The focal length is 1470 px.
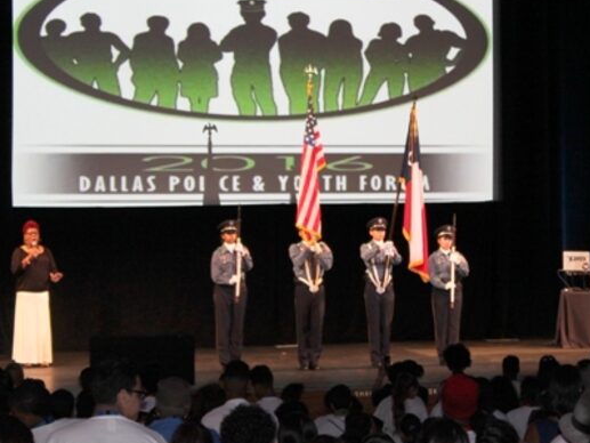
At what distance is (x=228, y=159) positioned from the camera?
1518cm

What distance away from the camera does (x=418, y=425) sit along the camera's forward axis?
6331mm

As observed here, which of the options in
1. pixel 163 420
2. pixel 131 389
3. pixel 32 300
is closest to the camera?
pixel 131 389

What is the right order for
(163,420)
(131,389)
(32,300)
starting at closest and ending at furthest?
(131,389) → (163,420) → (32,300)

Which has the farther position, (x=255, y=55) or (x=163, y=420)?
(x=255, y=55)

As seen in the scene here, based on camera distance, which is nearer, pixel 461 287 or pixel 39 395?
pixel 39 395

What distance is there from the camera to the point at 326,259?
46.0 feet

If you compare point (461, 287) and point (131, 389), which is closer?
point (131, 389)

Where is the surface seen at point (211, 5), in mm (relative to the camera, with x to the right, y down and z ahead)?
(-866, -2248, 15217)

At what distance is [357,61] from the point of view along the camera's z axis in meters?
15.5

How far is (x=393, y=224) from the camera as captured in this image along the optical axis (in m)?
14.2

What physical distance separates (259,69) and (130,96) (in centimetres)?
138

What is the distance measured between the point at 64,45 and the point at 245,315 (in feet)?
11.6

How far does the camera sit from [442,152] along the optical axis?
15.6 m

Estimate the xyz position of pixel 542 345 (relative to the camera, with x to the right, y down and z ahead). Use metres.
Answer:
(2.64, 1.32, 15.65)

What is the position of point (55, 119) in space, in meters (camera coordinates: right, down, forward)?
(-2.44, -1.04, 14.92)

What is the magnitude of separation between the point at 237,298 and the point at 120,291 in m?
2.25

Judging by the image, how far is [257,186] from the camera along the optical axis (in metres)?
15.2

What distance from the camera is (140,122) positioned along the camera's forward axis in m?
15.0

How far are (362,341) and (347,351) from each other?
80cm

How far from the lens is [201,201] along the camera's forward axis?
15.1 m

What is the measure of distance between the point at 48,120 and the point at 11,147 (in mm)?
508

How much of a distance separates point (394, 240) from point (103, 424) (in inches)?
453
